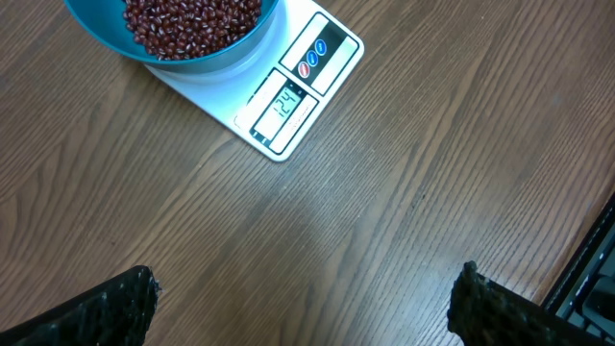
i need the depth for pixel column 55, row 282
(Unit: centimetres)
29.6 centimetres
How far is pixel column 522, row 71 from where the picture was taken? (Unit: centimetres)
34.2 centimetres
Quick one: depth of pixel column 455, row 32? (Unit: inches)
13.4 inches
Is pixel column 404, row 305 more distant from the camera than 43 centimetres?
no
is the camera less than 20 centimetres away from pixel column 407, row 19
no
